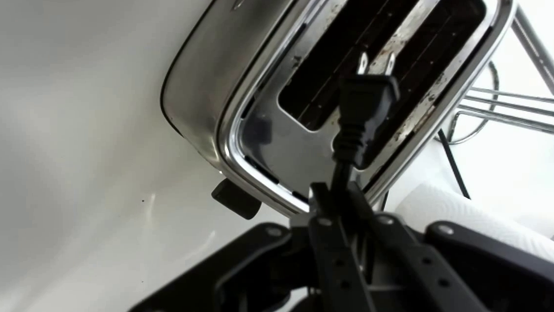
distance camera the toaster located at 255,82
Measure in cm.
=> 20.9
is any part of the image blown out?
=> Yes, the bright white area on the right side is overexposed.
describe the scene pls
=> A black gripper is holding a black two-prong power plug over a shiny metal two-slot toaster. The toaster sits on a white surface, with some metal wire rods and a white roll off to the right.
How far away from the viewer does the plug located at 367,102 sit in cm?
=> 15.7
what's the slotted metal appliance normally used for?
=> It's for toasting slices of bread.
